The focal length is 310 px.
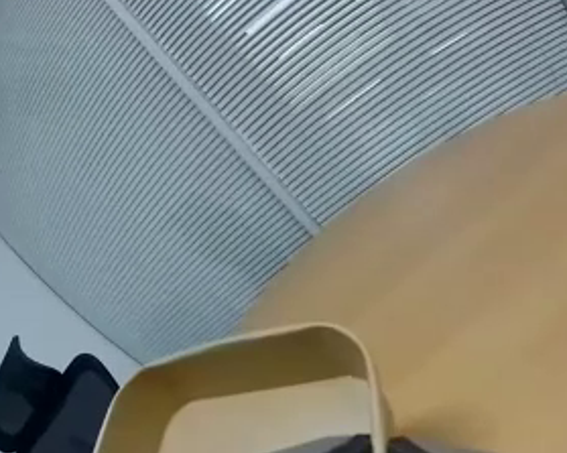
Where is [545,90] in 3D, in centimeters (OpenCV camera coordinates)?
(82.0, -50.8, 77.0)

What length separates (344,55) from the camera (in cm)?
88.4

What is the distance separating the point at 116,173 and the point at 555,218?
4.140ft

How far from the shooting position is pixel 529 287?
0.208 meters

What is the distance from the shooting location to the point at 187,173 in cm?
108.4

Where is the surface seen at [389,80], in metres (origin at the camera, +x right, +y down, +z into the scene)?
(0.296, -0.455, 0.879)

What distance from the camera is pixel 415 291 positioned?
0.337 m

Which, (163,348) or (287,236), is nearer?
(287,236)

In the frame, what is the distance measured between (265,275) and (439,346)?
3.116ft

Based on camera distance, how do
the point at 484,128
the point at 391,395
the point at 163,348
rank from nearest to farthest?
the point at 391,395 → the point at 484,128 → the point at 163,348

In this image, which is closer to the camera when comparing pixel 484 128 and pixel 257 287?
pixel 484 128

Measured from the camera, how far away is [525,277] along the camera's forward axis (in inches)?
8.73

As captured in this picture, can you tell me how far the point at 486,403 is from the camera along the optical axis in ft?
0.520

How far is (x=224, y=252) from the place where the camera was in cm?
115.9

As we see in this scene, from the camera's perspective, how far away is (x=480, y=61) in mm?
799

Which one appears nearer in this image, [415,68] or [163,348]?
[415,68]

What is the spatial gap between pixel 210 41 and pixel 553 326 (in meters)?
1.095

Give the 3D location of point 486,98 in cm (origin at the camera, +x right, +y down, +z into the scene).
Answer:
(61.1, -44.1, 82.8)

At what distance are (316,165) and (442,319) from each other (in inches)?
31.31

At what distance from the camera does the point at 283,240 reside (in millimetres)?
1107

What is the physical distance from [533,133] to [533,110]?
0.466ft

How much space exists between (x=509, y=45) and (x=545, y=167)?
73.6cm

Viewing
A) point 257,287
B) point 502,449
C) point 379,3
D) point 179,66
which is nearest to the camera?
point 502,449
